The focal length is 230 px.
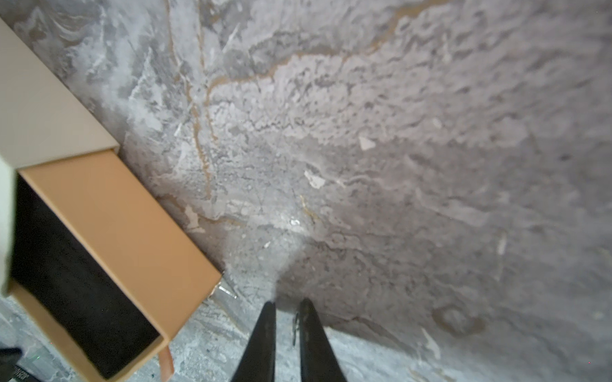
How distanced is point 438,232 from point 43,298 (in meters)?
0.18

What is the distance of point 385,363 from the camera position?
9.7 centimetres

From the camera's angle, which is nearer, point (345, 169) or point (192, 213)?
point (345, 169)

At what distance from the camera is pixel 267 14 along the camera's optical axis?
65 mm

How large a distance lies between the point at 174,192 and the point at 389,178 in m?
0.09

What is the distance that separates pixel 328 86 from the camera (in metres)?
0.07

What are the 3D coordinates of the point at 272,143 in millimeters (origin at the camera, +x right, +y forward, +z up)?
(-12, 78, 15)

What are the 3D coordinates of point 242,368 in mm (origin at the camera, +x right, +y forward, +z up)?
(-18, 63, -45)

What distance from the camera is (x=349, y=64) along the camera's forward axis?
0.06 m

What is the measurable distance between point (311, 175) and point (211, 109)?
0.04 m

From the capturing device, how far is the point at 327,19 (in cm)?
6.1

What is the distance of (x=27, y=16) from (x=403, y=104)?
0.510 feet

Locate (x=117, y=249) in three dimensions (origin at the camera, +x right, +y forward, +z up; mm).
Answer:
(-67, 77, -19)

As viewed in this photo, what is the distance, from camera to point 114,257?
75 millimetres

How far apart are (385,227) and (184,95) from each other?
0.272 ft

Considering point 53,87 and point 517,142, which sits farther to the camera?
point 53,87

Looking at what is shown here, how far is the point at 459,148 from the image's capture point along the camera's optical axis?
0.211 feet

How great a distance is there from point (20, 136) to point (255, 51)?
3.41 inches

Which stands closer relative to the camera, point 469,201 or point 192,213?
point 469,201

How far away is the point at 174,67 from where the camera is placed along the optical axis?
0.08m

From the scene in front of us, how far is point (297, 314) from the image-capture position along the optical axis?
0.334 feet
